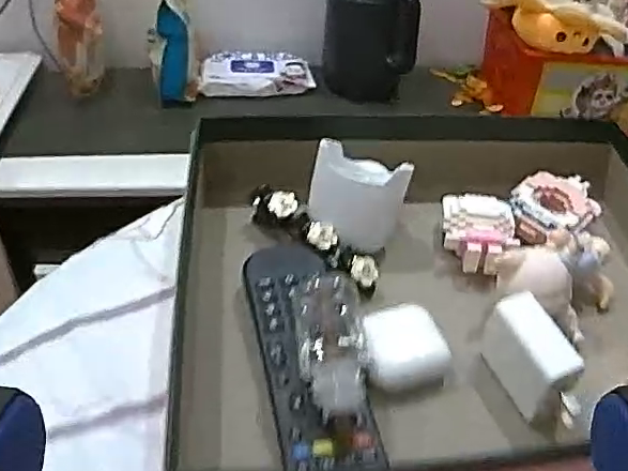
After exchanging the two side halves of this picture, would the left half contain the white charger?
yes
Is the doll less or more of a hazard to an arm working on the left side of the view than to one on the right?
less
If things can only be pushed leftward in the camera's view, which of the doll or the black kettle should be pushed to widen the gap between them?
the black kettle
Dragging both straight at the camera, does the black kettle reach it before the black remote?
no
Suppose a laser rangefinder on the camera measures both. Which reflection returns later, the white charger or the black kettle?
the black kettle
